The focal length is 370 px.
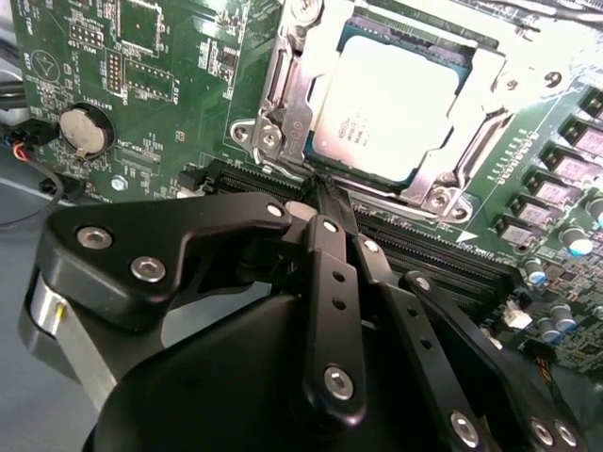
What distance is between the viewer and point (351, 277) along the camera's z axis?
0.312 feet

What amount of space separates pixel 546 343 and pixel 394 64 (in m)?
0.162

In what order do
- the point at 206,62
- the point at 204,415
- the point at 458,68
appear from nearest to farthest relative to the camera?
1. the point at 204,415
2. the point at 458,68
3. the point at 206,62

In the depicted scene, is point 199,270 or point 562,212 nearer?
point 199,270

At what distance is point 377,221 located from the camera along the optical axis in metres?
0.162

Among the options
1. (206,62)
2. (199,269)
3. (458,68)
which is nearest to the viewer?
(199,269)

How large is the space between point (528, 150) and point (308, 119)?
8.1 cm

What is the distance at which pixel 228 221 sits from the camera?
0.096 m

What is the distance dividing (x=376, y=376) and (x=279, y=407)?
25 mm

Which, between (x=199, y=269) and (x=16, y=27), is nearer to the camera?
(x=199, y=269)

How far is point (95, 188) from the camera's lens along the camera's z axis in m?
0.185

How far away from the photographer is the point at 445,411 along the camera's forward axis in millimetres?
66

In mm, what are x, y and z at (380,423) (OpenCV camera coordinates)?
(15, 37, 68)

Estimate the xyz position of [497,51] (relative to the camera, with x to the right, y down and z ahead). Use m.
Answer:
(0.062, -0.054, 0.116)

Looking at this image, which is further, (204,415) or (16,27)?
(16,27)

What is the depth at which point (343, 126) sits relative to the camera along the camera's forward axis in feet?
0.442

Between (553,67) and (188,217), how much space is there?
121mm

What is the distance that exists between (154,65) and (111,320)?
4.36 inches

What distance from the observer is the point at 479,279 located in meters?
0.167

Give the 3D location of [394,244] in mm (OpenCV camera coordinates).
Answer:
(42, 10, 167)

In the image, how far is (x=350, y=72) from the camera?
0.124 metres

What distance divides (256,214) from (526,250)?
0.122 metres

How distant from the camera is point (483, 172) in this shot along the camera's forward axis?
0.143 meters
